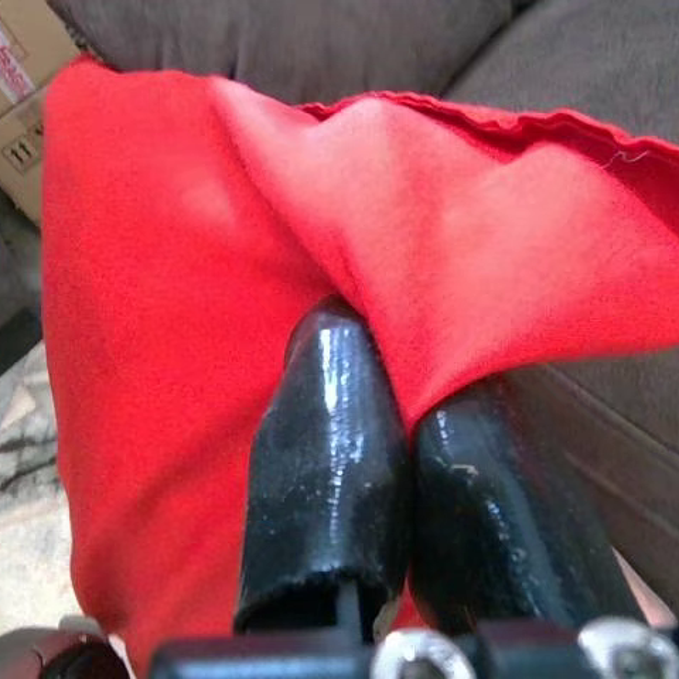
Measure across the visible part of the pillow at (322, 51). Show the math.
True size ≈ 18.8 cm
Opposite edges: (96, 51), (476, 51)
Apparent size = 476 - 96 = 380 px
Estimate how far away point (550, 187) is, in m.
0.076
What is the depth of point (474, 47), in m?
0.281
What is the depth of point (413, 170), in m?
0.084
